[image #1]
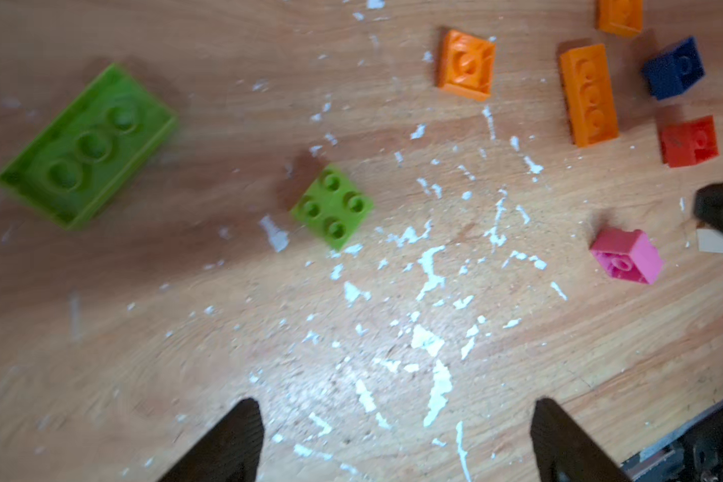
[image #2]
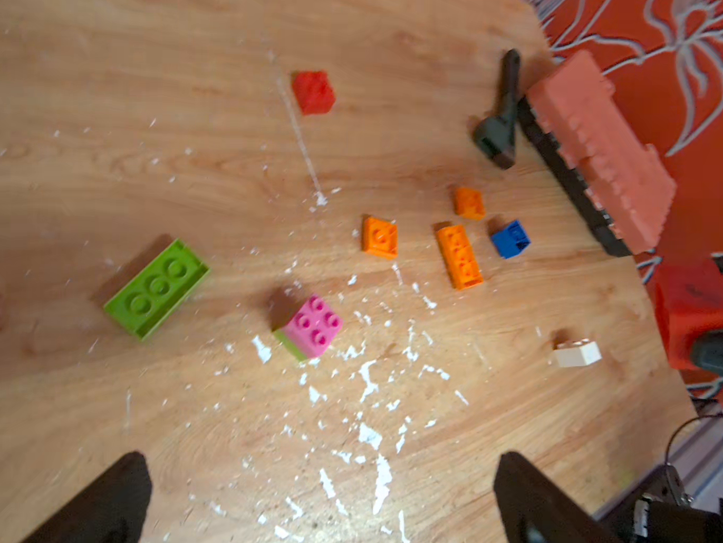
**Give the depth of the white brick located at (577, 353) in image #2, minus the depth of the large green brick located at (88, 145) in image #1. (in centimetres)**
24.8

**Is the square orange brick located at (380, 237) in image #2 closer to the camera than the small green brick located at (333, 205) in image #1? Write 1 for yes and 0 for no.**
0

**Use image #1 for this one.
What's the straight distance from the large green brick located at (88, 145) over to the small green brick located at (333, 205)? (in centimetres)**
10.9

